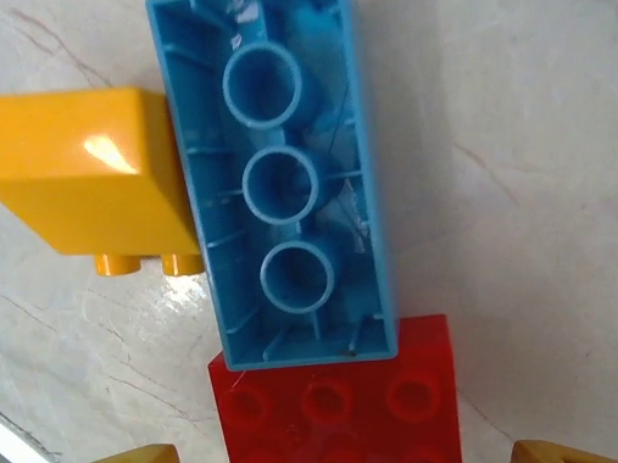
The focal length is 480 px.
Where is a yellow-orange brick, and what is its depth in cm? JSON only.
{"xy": [74, 172], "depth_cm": 7.6}
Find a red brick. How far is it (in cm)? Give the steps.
Location: (335, 422)
Opposite edges: (222, 428), (457, 403)
Size in pixels = √((457 − 222)² + (428 − 403)²) = 236 px
Actual size ≈ 4.6 cm
Depth = focal length × actual size ÷ size in pixels = 480 × 4.6 ÷ 236 = 9.4 cm
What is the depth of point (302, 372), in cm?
9.0
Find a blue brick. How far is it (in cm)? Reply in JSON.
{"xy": [287, 191], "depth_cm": 9.0}
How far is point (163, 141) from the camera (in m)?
0.08
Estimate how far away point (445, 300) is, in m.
0.10
